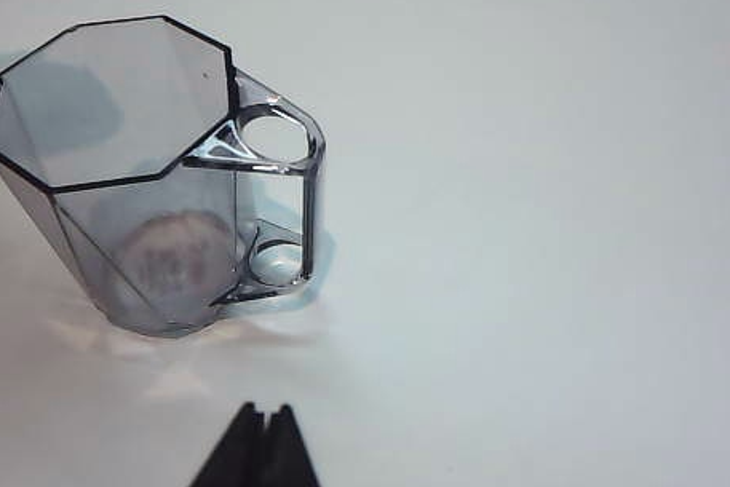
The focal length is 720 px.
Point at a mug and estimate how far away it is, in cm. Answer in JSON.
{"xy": [114, 133], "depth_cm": 27.6}
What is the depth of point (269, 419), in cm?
26.3
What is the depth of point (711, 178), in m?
0.330
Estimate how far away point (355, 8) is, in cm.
42.0
